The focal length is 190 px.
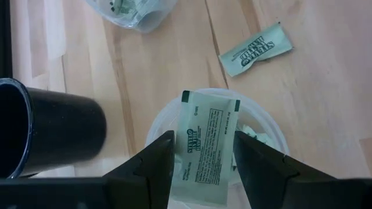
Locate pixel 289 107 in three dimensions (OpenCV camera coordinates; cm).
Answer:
(9.0, 0.1, 16.4)

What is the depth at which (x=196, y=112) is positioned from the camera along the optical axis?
0.094 m

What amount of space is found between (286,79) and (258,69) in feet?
0.085

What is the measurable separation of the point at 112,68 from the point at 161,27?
0.272ft

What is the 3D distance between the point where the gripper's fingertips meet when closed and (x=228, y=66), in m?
0.098

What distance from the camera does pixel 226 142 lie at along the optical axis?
9.7cm

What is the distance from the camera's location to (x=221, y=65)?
0.191m

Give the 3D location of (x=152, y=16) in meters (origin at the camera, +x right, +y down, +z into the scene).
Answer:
(-0.040, -0.102, 0.212)

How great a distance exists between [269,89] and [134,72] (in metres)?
0.155

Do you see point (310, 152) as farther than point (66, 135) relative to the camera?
No

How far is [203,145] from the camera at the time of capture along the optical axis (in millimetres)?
96

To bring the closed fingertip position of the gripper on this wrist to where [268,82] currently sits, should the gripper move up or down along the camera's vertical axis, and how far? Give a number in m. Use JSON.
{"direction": "up", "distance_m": 0.041}

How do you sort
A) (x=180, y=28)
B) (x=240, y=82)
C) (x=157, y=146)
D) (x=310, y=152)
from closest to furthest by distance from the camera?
(x=157, y=146), (x=310, y=152), (x=240, y=82), (x=180, y=28)

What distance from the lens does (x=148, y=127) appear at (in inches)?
8.51

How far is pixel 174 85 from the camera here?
0.209 meters

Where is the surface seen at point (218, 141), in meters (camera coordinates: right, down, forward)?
(0.016, 0.018, 0.096)

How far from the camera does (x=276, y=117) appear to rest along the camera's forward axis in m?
0.167

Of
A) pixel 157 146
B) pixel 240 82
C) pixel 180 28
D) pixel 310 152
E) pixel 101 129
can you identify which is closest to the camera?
pixel 157 146

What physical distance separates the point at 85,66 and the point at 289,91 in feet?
0.848

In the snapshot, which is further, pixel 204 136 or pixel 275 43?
pixel 275 43

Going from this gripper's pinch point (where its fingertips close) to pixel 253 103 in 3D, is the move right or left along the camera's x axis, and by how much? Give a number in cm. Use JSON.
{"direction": "right", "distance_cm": 3.4}

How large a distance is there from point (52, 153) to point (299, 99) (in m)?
0.234

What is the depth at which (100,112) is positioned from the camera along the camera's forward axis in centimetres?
24.0

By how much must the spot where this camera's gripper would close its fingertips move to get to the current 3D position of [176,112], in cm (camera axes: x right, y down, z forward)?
(-1.9, -1.4, 4.5)

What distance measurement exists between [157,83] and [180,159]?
0.445ft

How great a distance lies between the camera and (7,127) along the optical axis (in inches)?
8.23

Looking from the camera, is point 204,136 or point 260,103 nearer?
point 204,136
